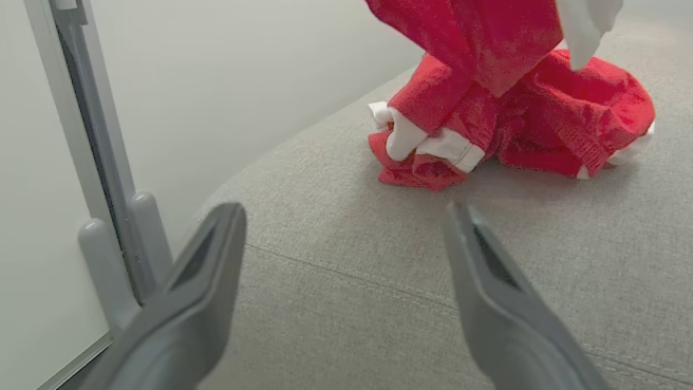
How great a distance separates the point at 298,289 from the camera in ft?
1.241

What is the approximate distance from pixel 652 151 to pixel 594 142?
0.110 metres

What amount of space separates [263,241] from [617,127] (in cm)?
27.0

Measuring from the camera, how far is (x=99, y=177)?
66.6 cm

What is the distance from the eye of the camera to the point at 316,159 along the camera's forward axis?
1.592ft

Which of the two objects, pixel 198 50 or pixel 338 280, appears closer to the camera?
pixel 338 280

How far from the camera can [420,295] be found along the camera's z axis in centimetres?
33.5

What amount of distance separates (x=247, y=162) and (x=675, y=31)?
762mm

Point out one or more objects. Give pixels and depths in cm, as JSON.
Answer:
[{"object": "seat", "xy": [634, 325], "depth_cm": 28.5}, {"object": "grey post", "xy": [82, 77], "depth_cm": 60.7}]

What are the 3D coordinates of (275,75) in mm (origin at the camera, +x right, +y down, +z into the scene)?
(-124, -213, 914)

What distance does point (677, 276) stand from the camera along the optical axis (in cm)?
30.0

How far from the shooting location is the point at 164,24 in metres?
0.689

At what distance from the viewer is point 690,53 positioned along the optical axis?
2.300ft

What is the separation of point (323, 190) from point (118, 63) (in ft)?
1.224

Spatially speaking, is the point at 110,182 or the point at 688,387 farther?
the point at 110,182

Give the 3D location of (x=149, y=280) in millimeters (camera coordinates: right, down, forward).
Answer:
(-281, 122, 750)

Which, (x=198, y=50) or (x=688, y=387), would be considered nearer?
(x=688, y=387)

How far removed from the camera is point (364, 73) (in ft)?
3.932
